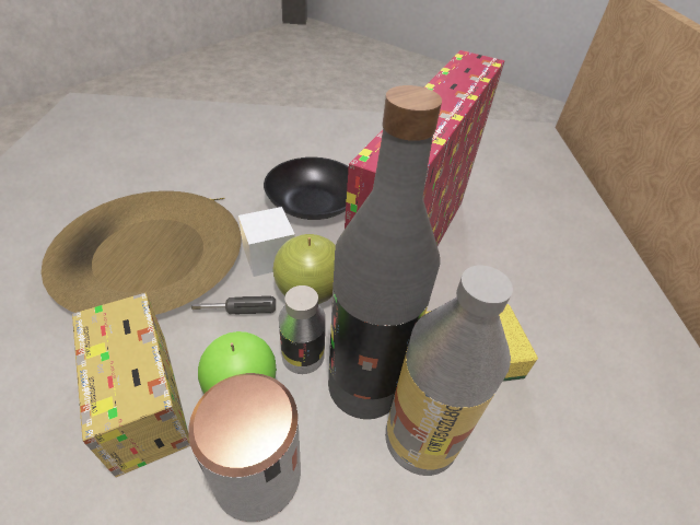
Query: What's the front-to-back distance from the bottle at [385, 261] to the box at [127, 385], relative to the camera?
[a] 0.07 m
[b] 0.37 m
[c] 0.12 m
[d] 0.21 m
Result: a
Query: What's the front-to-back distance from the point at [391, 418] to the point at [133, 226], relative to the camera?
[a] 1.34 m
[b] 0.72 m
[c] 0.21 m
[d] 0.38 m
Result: c
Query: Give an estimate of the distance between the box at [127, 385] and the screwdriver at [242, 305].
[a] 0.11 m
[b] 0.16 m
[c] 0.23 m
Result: b
